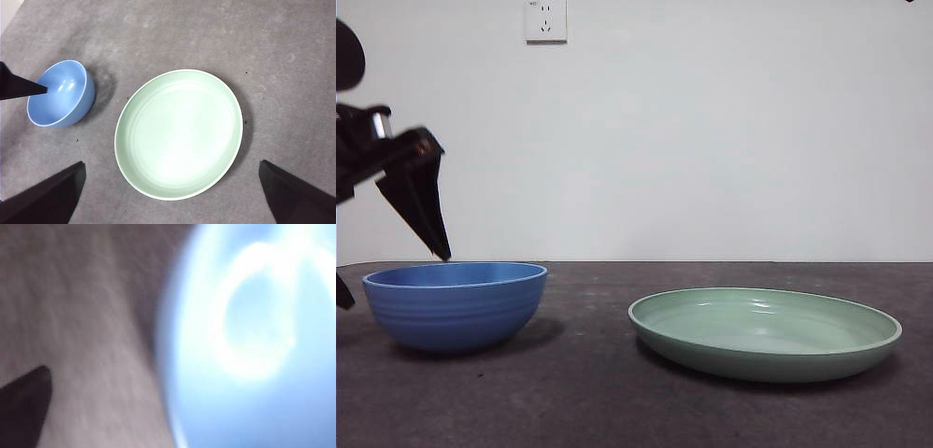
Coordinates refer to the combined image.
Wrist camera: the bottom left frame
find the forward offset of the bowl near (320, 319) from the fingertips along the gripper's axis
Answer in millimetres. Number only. 69
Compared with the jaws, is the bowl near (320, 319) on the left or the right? right
